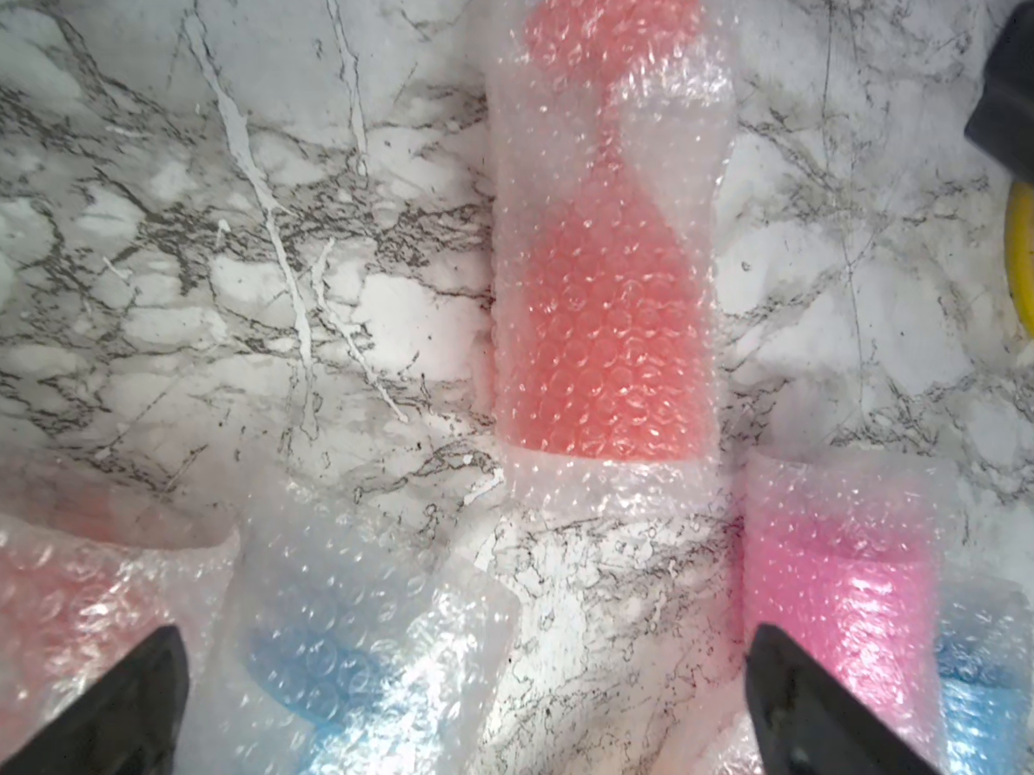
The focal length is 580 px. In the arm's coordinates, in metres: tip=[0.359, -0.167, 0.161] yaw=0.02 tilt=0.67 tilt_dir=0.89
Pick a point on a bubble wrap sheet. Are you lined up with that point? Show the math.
Bubble wrap sheet: at (844, 515)
Going straight down, the gripper lands at: (286, 475)
Gap right in the picture ≈ 0.248 m
Gap up in the picture ≈ -0.031 m
Picture right, in the arm's axes = (cos(yaw), sin(yaw)) = (cos(0.02), sin(0.02)) = (1.000, 0.020)
Picture up, in the arm's axes = (-sin(yaw), cos(yaw)) = (-0.020, 1.000)
Move = gap right × picture right + gap up × picture up = 0.248 × (1.000, 0.020) + (-0.031) × (-0.020, 1.000) = (0.249, -0.026) m
New position = tip + move = (0.359, -0.167) + (0.249, -0.026) = (0.608, -0.193) m
Length of the move = √(0.249² + (-0.026)²) = 0.250 m
Lined up (within 0.02 m)? 0.250 ≥ 0.02, so no
